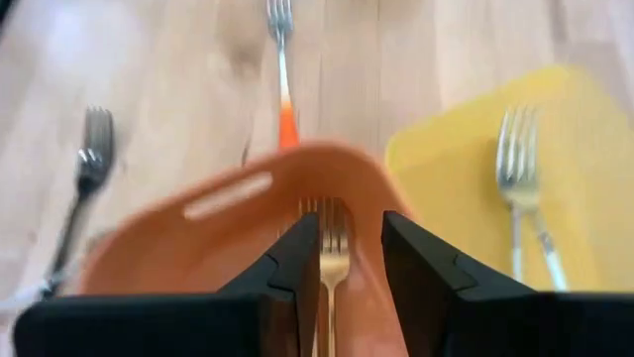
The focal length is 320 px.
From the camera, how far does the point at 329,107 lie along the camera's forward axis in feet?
0.804

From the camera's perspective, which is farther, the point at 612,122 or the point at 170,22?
the point at 170,22

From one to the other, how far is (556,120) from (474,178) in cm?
8.2

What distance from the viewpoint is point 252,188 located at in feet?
0.581

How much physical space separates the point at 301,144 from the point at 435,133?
126mm

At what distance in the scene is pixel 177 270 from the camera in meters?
0.193

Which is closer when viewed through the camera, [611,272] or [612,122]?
[611,272]

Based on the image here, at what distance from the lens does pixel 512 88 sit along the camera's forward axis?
0.247 meters

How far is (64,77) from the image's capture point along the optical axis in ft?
0.855

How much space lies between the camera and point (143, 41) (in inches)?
10.66

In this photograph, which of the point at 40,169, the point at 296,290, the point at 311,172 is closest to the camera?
the point at 296,290

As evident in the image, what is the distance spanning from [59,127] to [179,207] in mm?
165

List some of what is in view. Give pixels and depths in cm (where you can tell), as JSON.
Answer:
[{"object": "gold fork", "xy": [334, 249], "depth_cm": 19.7}, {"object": "orange tray", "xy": [229, 193]}]

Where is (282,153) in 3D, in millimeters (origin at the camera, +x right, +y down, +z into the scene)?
(-16, -13, 157)

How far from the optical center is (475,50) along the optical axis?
0.259m

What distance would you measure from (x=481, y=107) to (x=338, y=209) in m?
0.141

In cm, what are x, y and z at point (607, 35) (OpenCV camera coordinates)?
(23.9, -11.9, 26.1)

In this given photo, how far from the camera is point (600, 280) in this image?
20.2cm
